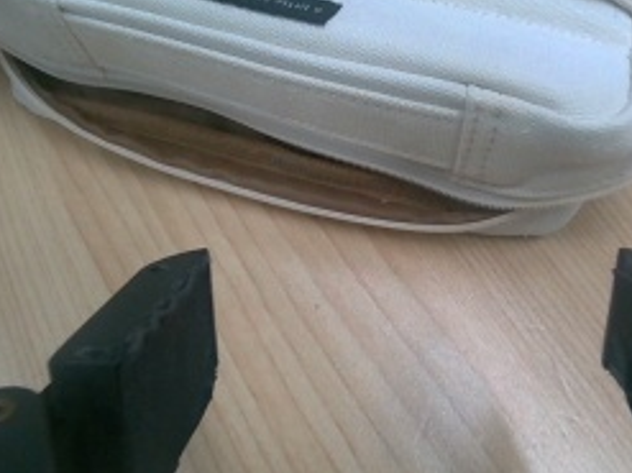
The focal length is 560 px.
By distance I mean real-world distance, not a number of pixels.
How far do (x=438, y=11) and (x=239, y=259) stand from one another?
90 millimetres

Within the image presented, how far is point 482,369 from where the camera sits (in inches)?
5.72

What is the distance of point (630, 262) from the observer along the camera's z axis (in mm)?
87

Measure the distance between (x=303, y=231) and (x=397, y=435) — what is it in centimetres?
6.7

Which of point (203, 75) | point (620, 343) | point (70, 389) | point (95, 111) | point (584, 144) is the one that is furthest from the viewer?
point (95, 111)

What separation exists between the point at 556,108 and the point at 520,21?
0.113 ft

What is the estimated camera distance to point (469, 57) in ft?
0.43

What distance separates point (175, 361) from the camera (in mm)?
82

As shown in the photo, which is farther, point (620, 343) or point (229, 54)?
point (229, 54)

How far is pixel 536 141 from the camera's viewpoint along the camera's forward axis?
5.13 inches

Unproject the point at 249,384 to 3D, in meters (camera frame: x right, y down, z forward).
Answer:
(-0.018, 0.040, 0.150)

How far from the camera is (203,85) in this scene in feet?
0.52

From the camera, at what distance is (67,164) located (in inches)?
7.67

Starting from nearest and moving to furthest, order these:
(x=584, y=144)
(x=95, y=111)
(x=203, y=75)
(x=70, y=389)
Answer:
(x=70, y=389) → (x=584, y=144) → (x=203, y=75) → (x=95, y=111)

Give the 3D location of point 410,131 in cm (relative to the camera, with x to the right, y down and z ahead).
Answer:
(2.4, -2.7, 14.1)

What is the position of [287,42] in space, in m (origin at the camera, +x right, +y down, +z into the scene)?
(-0.007, -0.048, 0.141)

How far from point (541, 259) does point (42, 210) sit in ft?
0.52

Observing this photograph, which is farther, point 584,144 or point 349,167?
point 349,167

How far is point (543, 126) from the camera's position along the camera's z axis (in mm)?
128

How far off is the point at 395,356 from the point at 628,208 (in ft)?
0.29

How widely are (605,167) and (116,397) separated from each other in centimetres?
12.1

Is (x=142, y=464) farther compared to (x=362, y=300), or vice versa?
(x=362, y=300)

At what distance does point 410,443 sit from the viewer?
0.14 metres
